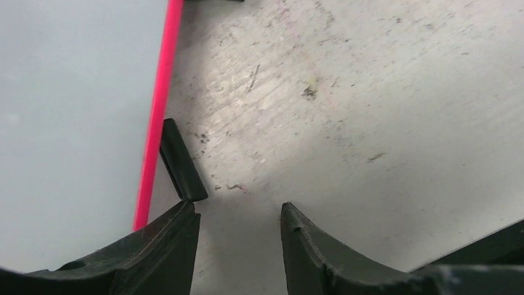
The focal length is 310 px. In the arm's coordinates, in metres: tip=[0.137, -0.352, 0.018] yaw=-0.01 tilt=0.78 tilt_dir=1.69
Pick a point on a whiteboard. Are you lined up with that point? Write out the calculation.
Whiteboard: at (23, 130)
Going straight down, the gripper lands at: (239, 205)
Error right in the picture ≈ -0.071 m
Error up in the picture ≈ 0.035 m
Picture right, in the arm's axes = (cos(yaw), sin(yaw)) = (cos(-0.01), sin(-0.01)) = (1.000, -0.010)
Picture up, in the arm's axes = (-sin(yaw), cos(yaw)) = (0.010, 1.000)
Move = error right × picture right + error up × picture up = -0.071 × (1.000, -0.010) + 0.035 × (0.010, 1.000) = (-0.071, 0.036) m
New position = tip + move = (0.137, -0.352) + (-0.071, 0.036) = (0.066, -0.316) m
Length of the move = √((-0.071)² + 0.036²) = 0.080 m
Lined up (within 0.02 m)? 0.080 ≥ 0.02, so no
